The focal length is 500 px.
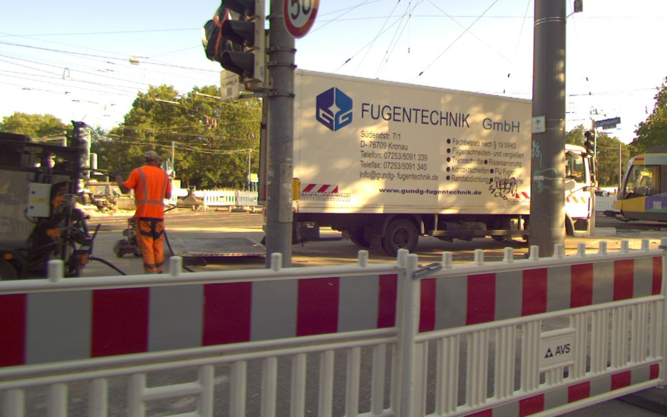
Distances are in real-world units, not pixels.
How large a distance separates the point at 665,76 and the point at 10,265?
59.6 m

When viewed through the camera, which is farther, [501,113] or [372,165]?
[501,113]

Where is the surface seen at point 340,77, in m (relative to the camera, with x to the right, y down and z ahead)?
(0.14, -2.37, 9.36)

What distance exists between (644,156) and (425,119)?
14.9m

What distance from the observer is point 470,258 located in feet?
30.6

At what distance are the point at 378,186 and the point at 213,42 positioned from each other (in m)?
5.45

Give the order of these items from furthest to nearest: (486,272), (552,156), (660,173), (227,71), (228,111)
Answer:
1. (228,111)
2. (660,173)
3. (552,156)
4. (486,272)
5. (227,71)

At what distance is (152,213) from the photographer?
23.5 ft

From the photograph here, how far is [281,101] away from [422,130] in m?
5.95

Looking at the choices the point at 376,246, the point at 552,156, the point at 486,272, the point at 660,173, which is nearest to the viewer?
the point at 486,272

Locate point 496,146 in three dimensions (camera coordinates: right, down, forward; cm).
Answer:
(363, -131, 1078)

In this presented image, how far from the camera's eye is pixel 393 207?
9971mm

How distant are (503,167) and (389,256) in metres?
3.35

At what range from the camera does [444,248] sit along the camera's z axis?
36.0 ft

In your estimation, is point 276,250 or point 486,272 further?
point 486,272

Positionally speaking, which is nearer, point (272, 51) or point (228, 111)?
point (272, 51)

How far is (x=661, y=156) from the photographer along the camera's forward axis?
19.6 metres

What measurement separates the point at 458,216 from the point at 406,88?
9.55 feet

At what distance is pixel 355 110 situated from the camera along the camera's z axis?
9506mm

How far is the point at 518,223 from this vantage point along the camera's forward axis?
37.1 ft

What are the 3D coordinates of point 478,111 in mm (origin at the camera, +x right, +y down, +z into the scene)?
(3136, -2022, 10543)

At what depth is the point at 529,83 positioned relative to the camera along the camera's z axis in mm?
9452

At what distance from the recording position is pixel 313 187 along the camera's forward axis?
9.33 meters
